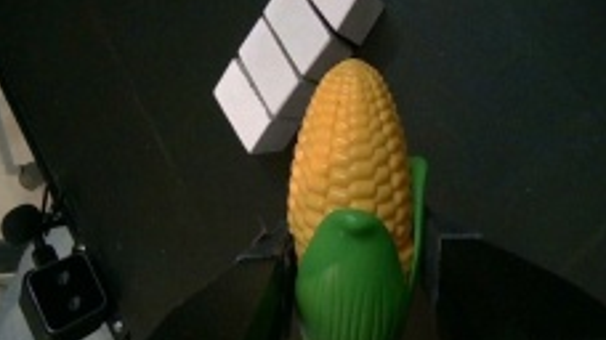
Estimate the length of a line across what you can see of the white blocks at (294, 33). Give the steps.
Real span: about 2.1 cm
Opposite edges: (281, 44), (317, 16)
Apparent span = sqrt((317 - 281)^2 + (44 - 16)^2) = 46 px
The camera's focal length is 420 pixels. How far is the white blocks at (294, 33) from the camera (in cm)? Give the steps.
Distance = focal length * real span / apparent span = 420 * 2.1 / 46 = 19.2 cm
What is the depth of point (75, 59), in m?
0.33
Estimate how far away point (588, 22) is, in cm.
18.1
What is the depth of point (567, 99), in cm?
18.5
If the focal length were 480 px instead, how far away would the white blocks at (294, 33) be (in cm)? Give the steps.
Distance = focal length * real span / apparent span = 480 * 2.1 / 46 = 21.9 cm
